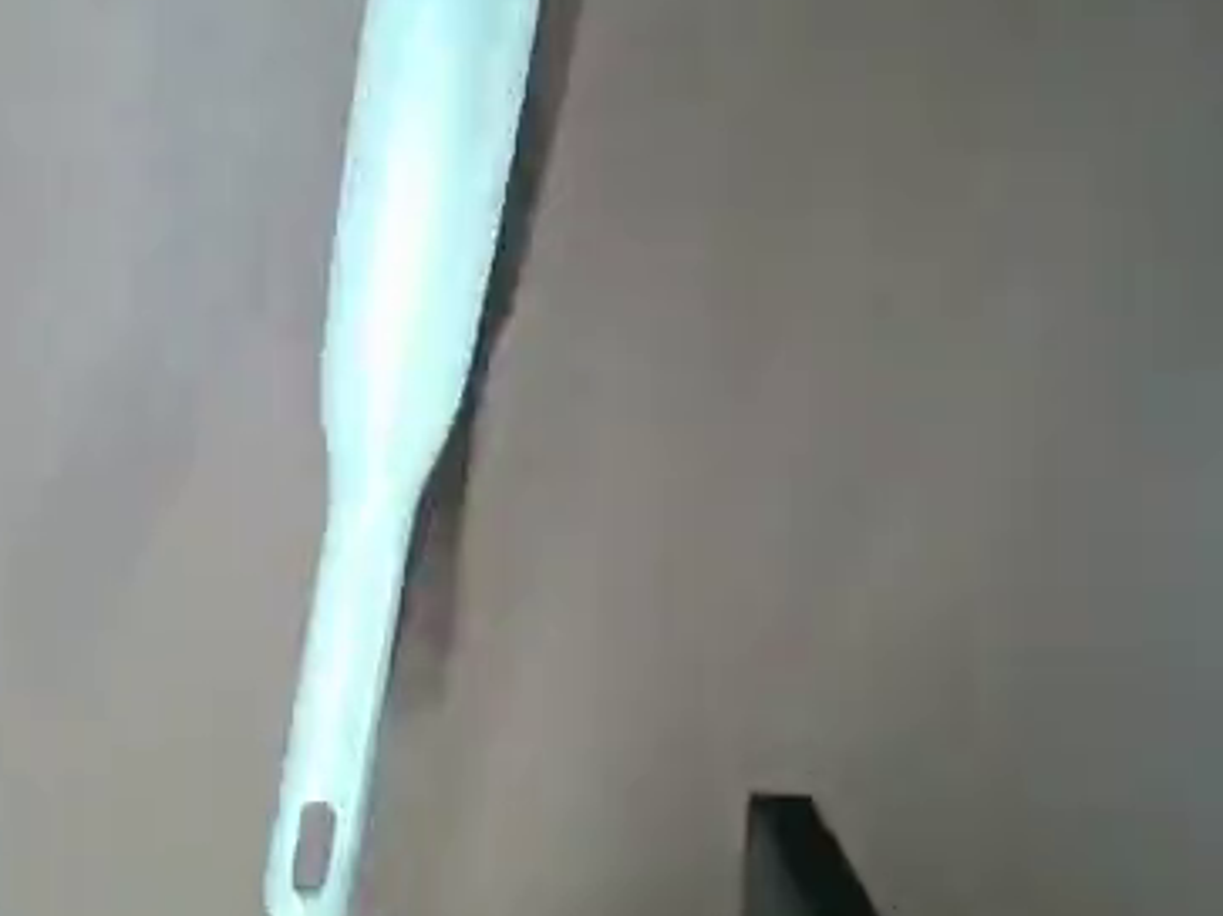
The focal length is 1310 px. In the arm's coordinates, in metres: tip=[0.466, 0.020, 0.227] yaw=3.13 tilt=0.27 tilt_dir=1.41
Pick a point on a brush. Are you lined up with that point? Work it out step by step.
Brush: at (419, 237)
Where the gripper would land: (448, 307)
Gap right in the image ≈ -0.007 m
Gap up in the image ≈ 0.019 m
Image right, in the arm's axes = (cos(yaw), sin(yaw)) = (cos(3.13), sin(3.13)) = (-1.000, 0.012)
Image up, in the arm's axes = (-sin(yaw), cos(yaw)) = (-0.012, -1.000)
Move = gap right · image right + gap up · image up = -0.007 · (-1.000, 0.012) + 0.019 · (-0.012, -1.000) = (0.007, -0.019) m
Target = tip + move = (0.466, 0.020) + (0.007, -0.019) = (0.473, 0.001) m
Length of the move = √(0.007² + (-0.019)²) = 0.02025 m
Lined up (within 0.02 m)? 0.02025 ≥ 0.02, so no
